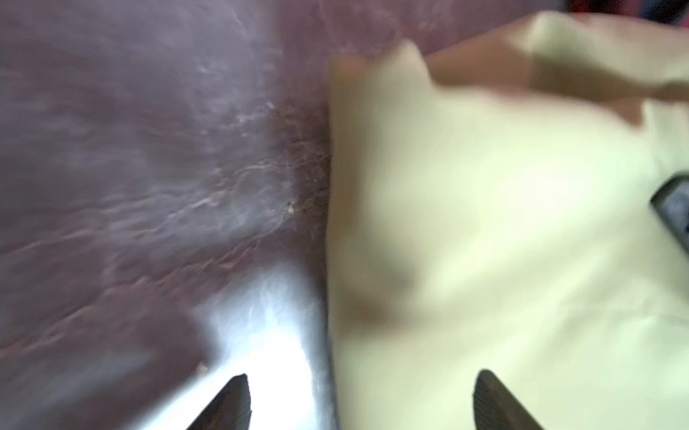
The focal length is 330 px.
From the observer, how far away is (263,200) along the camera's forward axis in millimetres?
113

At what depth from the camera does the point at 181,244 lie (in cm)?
10.1

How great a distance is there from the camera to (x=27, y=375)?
0.279 ft

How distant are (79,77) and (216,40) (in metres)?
0.036

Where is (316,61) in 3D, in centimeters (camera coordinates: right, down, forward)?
(-1.0, -5.2, 11.9)

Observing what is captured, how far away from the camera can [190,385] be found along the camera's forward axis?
10.6 centimetres

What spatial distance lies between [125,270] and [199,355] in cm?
3.3

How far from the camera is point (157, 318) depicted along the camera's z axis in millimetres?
99

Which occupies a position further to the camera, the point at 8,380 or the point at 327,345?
the point at 327,345

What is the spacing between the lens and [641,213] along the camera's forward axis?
124mm

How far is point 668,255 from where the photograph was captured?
0.128 meters

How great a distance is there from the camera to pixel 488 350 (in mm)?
127

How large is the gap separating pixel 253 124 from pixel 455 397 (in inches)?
4.67

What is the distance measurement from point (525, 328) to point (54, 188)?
0.157 metres

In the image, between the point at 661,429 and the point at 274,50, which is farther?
the point at 661,429

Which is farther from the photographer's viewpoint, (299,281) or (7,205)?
(299,281)

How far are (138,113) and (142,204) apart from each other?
0.92 inches

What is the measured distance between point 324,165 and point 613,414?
168 mm

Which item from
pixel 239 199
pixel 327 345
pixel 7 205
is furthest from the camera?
pixel 327 345

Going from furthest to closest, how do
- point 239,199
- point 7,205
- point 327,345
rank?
1. point 327,345
2. point 239,199
3. point 7,205

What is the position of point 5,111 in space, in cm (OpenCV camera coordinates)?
(-7.6, -2.2, 7.8)

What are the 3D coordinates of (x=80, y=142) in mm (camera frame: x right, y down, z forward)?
(-66, -17, 86)

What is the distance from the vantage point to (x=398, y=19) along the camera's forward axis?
0.137m
